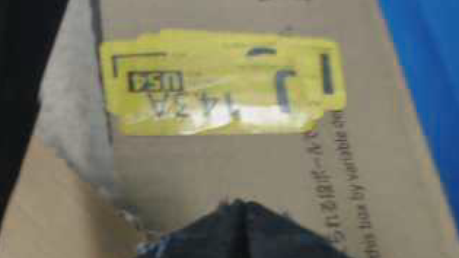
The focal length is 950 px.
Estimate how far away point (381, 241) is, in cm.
21.5
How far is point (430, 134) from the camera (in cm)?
37.2
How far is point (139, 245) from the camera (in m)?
0.203
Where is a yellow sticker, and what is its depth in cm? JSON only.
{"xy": [222, 83], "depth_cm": 24.0}
